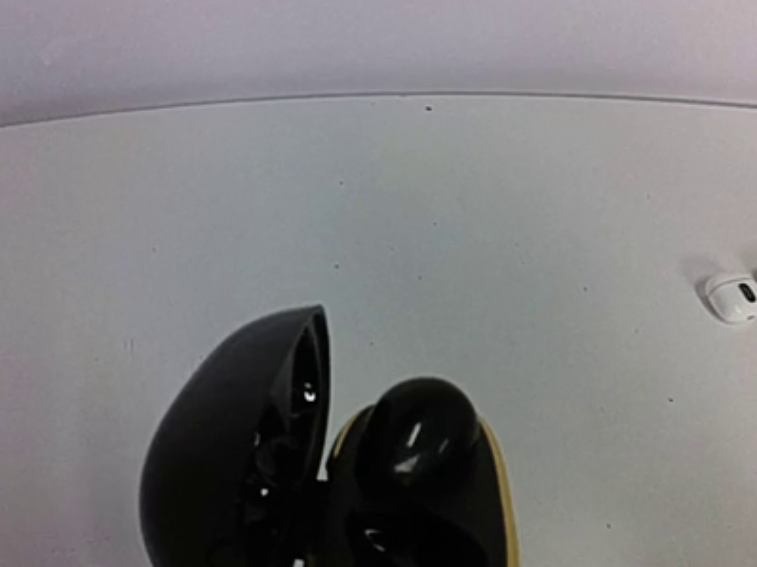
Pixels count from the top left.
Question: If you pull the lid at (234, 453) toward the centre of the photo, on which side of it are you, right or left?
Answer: right

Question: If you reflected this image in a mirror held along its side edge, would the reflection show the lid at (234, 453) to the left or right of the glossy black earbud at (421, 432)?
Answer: right

